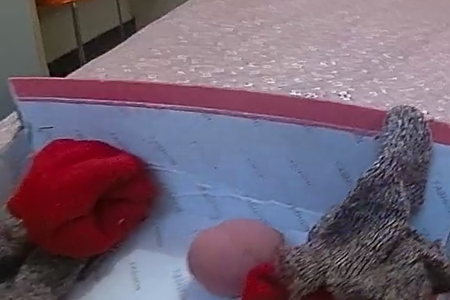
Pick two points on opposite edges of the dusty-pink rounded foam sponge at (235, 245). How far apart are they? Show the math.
Real size ≈ 4.1 cm
Opposite edges: (201, 284), (258, 221)
Size in pixels = √((258 - 201)² + (284 - 221)²) = 85 px
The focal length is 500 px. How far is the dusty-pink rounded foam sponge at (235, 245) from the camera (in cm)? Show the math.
Distance from the camera = focal length × real size / size in pixels = 500 × 4.1 / 85 = 24.1 cm
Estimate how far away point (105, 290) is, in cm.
26.0
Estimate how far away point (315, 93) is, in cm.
46.9
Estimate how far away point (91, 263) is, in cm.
27.5
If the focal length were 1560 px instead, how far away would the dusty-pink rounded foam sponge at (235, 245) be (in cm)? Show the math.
Distance from the camera = focal length × real size / size in pixels = 1560 × 4.1 / 85 = 75.2 cm
